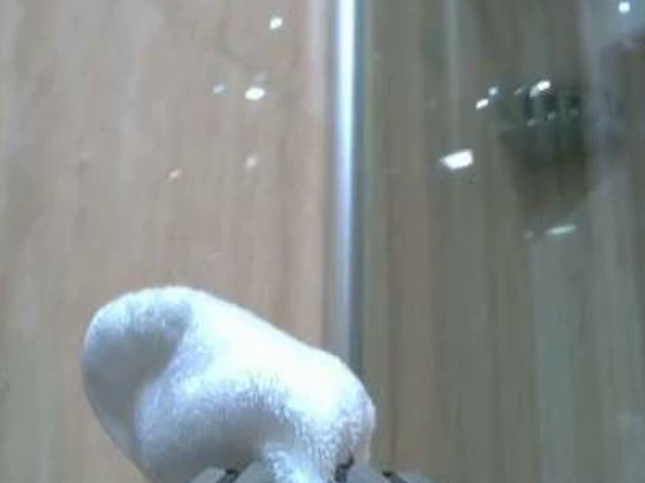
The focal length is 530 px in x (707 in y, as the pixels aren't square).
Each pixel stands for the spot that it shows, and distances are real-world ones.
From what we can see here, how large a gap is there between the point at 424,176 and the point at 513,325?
583 mm

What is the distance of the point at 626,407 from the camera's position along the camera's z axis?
3.992 ft

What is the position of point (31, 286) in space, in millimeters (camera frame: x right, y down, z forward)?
(-236, 27, 407)

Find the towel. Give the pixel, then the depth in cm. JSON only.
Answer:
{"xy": [230, 399], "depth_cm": 18.3}

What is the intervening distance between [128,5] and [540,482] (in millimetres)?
1196

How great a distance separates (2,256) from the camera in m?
0.393

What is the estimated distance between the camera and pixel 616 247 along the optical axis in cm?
129.8

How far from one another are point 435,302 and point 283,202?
26.2 cm

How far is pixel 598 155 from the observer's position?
1.354 metres

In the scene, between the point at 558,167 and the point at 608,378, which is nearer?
the point at 608,378

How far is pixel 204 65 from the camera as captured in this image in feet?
1.929

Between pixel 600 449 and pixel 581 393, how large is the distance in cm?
10.2

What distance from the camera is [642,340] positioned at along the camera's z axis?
48.32 inches

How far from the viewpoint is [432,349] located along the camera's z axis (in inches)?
30.14

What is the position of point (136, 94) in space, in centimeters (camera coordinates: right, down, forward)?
(-18.3, -10.9, 51.1)

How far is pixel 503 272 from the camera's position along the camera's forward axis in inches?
48.63

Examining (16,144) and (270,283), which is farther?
(270,283)

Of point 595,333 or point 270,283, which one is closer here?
point 270,283
